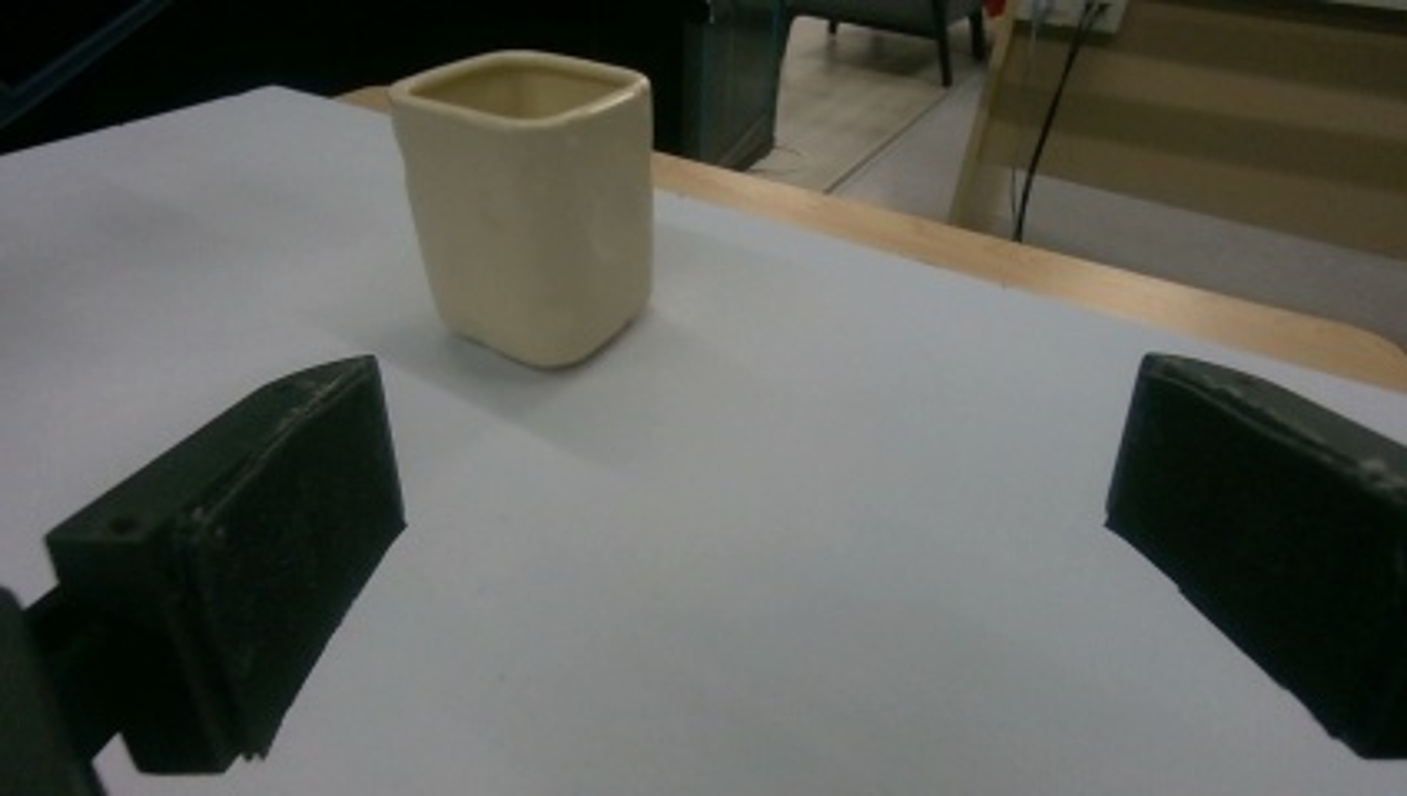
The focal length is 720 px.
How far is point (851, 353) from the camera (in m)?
0.333
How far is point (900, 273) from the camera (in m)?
0.393
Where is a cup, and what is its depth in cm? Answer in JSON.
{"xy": [519, 124], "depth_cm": 24.2}
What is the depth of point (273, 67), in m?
1.251
